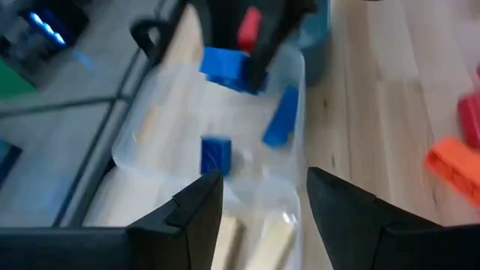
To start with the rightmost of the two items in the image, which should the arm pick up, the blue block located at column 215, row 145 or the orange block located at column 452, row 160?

the orange block

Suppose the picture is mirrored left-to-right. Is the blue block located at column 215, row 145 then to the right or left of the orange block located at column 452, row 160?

right

